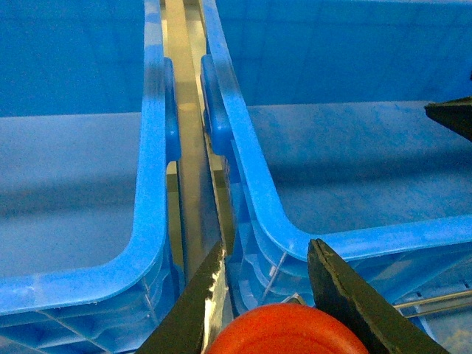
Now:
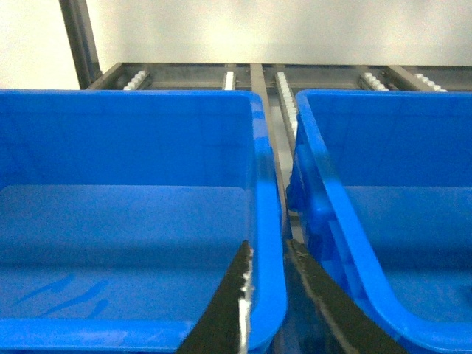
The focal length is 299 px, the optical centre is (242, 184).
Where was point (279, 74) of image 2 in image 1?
out of view
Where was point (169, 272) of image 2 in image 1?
[72, 212]
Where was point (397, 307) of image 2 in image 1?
[286, 224]
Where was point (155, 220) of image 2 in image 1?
[51, 155]
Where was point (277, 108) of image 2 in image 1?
[199, 22]
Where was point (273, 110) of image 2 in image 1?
[195, 25]
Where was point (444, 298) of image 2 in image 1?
[352, 207]
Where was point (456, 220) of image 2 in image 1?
[369, 134]
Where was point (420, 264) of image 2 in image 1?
[333, 178]
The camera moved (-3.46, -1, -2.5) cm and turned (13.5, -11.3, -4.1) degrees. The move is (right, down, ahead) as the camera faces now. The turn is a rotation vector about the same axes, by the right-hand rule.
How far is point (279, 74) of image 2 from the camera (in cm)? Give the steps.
Same point in image 1: out of view, so can't triangulate
Estimated depth ≈ 96.2 cm
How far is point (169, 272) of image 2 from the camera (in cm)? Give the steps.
Same point in image 1: (72, 212)
Lens distortion: small
Without the rotation = (72, 212) rotated by (-13.5, 11.3, 4.1) degrees = (134, 270)
Parallax in x = 134 - 169 = -35 px
Pixels from centre = 134 - 242 = -108 px
Depth = (focal length · move right - pixels from centre · move ahead) / parallax = (299 · (-3.46) - (-108) · (-2.5)) / (-35) = (-1034.54 - 270) / (-35) = -1304.54 / (-35) = 37.3 cm
